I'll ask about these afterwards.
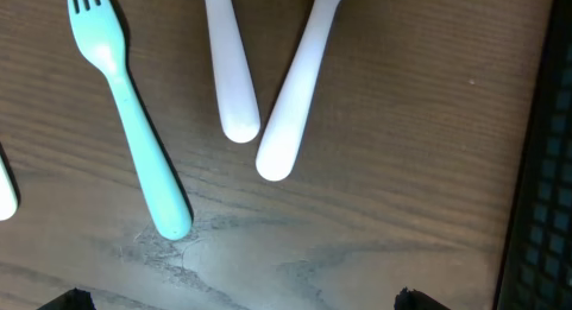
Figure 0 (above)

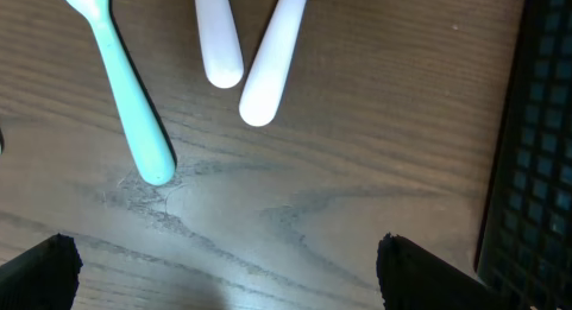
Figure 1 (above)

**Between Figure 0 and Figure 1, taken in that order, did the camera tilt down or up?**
down

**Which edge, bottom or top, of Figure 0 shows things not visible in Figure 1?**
top

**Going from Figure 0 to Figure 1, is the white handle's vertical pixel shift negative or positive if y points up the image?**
positive

